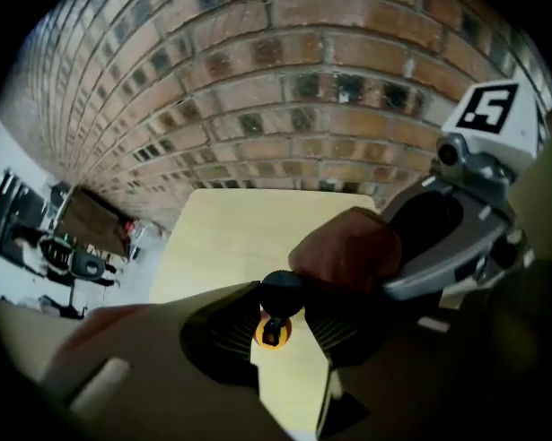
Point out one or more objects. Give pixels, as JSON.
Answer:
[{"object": "small bottle", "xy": [276, 314]}, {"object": "bunched brown cloth", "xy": [347, 250]}]

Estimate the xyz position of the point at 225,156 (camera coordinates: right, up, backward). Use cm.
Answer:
(-12.8, 16.2, -31.4)

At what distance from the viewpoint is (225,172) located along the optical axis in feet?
1.208

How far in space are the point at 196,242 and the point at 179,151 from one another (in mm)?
262

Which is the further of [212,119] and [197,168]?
[197,168]

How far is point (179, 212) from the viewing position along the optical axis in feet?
2.348

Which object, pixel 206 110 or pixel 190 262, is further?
pixel 190 262

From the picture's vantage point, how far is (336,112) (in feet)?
0.603

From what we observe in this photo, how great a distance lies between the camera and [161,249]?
1.128 m

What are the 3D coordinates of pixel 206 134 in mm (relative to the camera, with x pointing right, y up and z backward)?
(-159, 195, -260)

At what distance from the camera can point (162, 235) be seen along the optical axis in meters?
1.144

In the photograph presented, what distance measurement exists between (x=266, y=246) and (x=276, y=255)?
0.034 meters

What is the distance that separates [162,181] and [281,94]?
54.3 cm

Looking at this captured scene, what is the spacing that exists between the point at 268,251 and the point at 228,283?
0.399 feet

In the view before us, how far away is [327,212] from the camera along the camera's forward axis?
0.335 meters

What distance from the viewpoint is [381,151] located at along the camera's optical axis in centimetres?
22.2

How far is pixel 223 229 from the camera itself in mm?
361

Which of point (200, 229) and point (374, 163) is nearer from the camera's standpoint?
point (374, 163)
